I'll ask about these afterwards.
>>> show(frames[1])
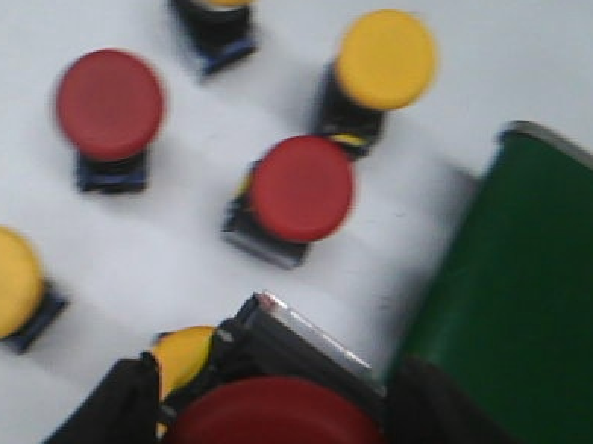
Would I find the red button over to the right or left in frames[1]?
Left.

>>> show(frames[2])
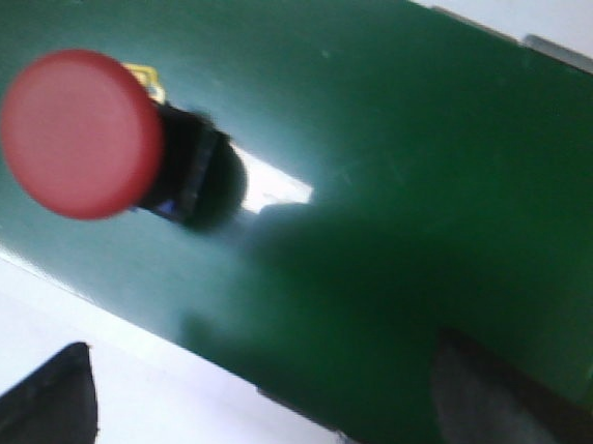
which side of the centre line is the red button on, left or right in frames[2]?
Left.

